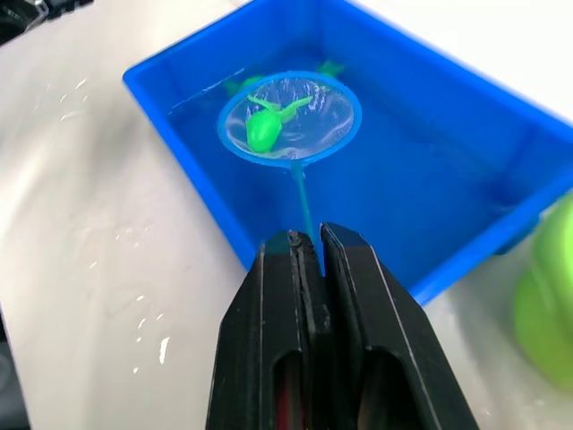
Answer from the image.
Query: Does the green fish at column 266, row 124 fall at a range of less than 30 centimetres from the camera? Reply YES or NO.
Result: YES
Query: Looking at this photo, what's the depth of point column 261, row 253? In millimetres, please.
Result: around 75 millimetres
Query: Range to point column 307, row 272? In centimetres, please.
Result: around 7 centimetres
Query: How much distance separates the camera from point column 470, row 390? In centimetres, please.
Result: around 18 centimetres
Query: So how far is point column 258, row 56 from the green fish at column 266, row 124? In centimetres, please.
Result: around 17 centimetres
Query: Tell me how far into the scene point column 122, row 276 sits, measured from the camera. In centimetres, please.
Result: around 26 centimetres
